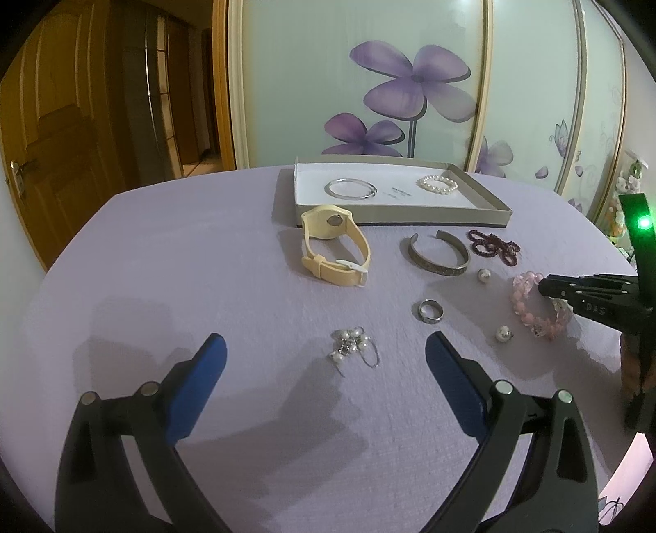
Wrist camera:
**Relative to the camera, is pixel x=291, y=190 nearer than pixel x=239, y=454? Answer yes or no.**
no

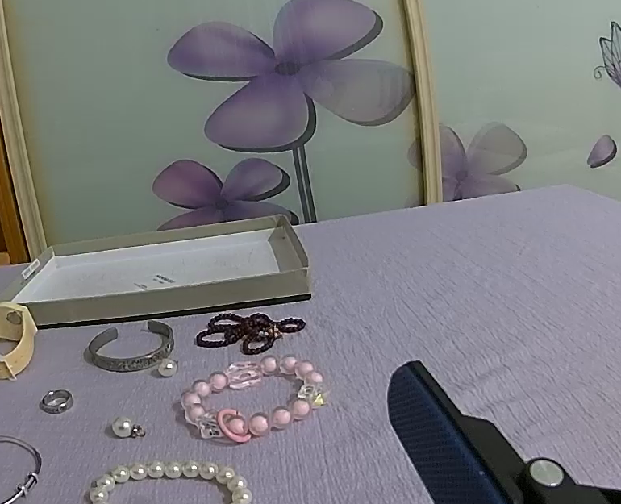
**Relative to the camera, is pixel x=539, y=376 nearer than pixel x=97, y=224? Answer yes or no.**
yes

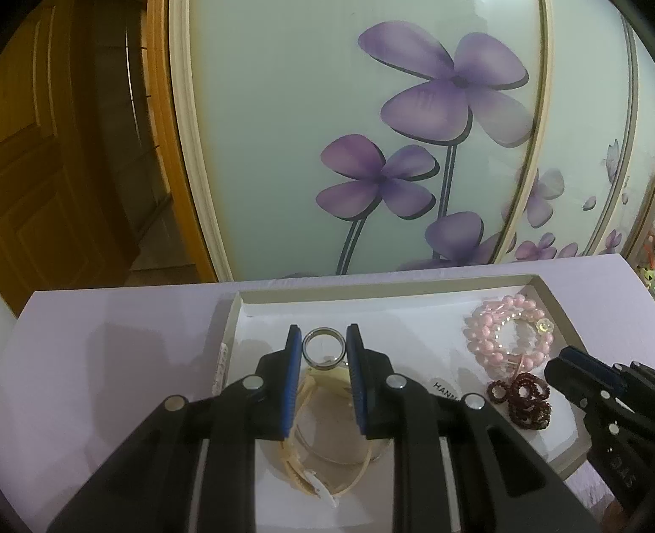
**Relative to the camera, is pixel x=331, y=456 nearer than pixel x=234, y=85? Answer yes or no.**
yes

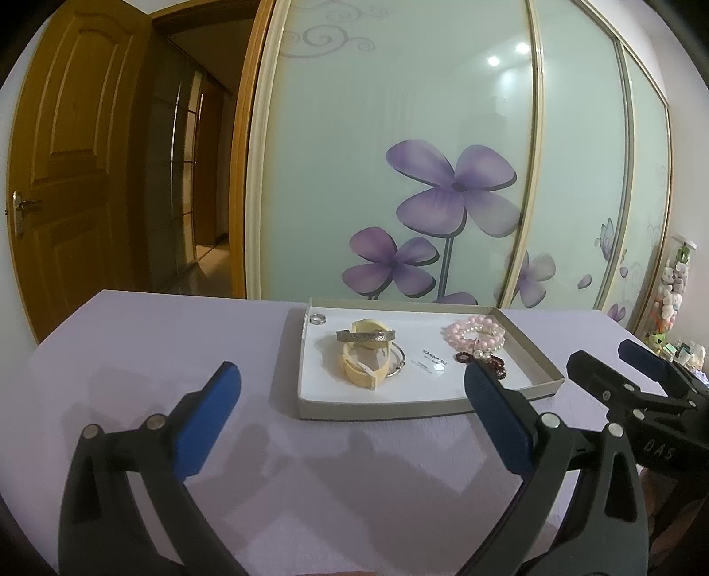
**Relative to the camera, is pixel x=500, y=221 nearer than pixel x=531, y=280? Answer yes or no.**
yes

